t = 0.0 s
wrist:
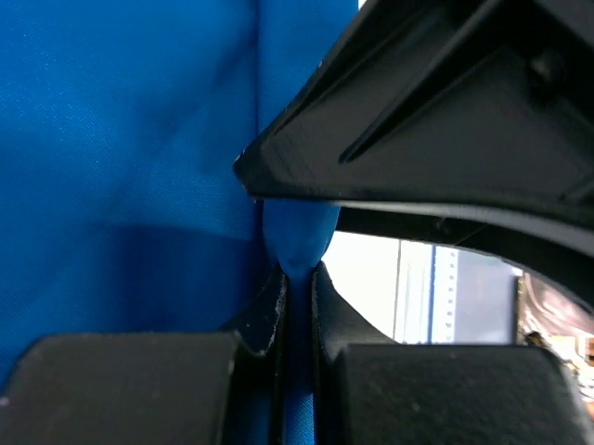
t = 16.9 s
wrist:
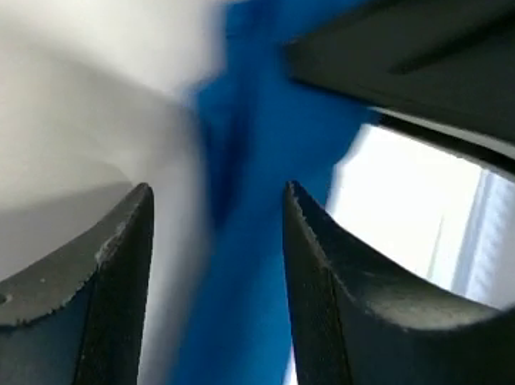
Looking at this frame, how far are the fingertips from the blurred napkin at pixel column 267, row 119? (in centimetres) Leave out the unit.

3.1

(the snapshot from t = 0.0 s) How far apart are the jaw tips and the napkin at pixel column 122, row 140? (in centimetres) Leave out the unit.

8.0

